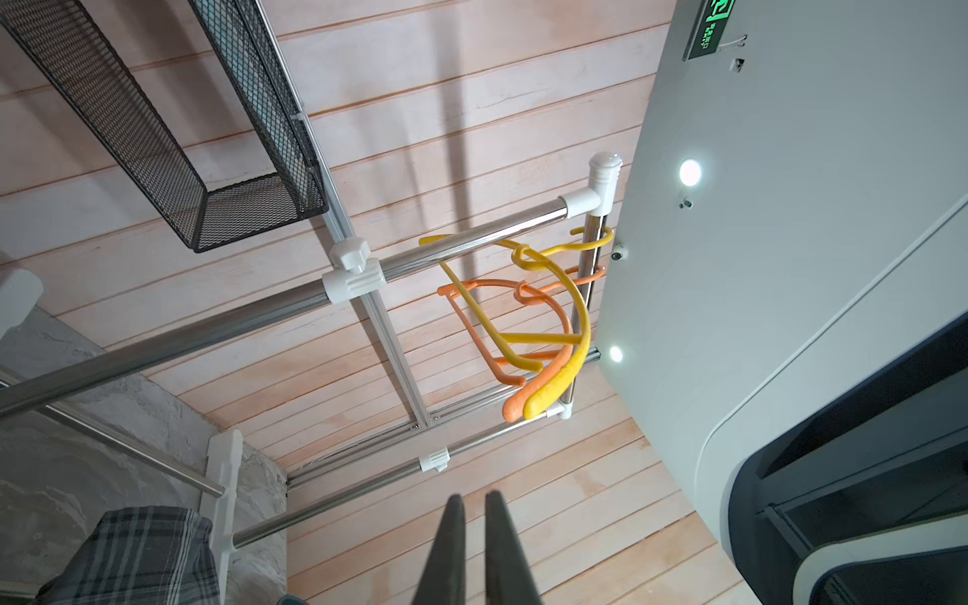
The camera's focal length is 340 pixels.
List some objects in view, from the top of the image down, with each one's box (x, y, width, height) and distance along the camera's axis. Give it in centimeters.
1. metal clothes rack: [0, 3, 575, 584]; 30.8 cm
2. plaid cloth: [33, 506, 186, 99]; 24.5 cm

